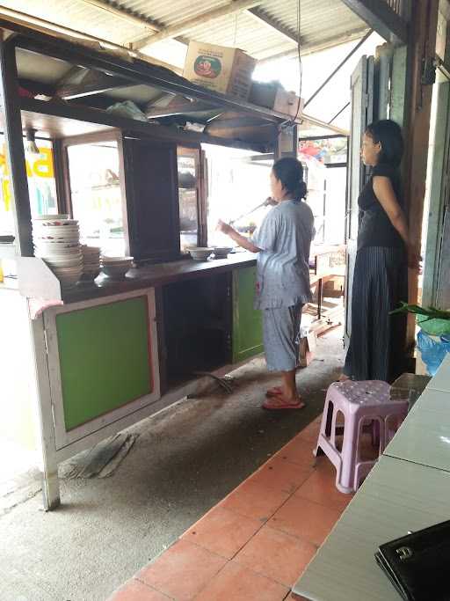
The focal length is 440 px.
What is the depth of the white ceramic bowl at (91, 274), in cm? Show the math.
Edges: (81, 275), (99, 273)
Physical span ≈ 9.5 cm
Span in the image = sqrt((99 - 81)^2 + (275 - 273)^2) = 18 px
Distance from the camera = focal length * physical span / span in the image = 440 * 9.5 / 18 = 232.2 cm
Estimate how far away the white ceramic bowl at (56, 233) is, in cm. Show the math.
Edges: (33, 232), (79, 233)
Physical span ≈ 21.1 cm
Span in the image = sqrt((79 - 33)^2 + (233 - 232)^2) = 46 px
Distance from the camera = focal length * physical span / span in the image = 440 * 21.1 / 46 = 201.8 cm
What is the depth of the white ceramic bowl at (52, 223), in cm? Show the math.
Edges: (33, 223), (78, 222)
Physical span ≈ 20.6 cm
Span in the image = sqrt((78 - 33)^2 + (223 - 222)^2) = 45 px
Distance from the camera = focal length * physical span / span in the image = 440 * 20.6 / 45 = 201.4 cm
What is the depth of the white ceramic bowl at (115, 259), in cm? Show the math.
Edges: (100, 259), (133, 260)
Physical span ≈ 18.1 cm
Span in the image = sqrt((133 - 100)^2 + (260 - 259)^2) = 33 px
Distance from the camera = focal length * physical span / span in the image = 440 * 18.1 / 33 = 241.3 cm
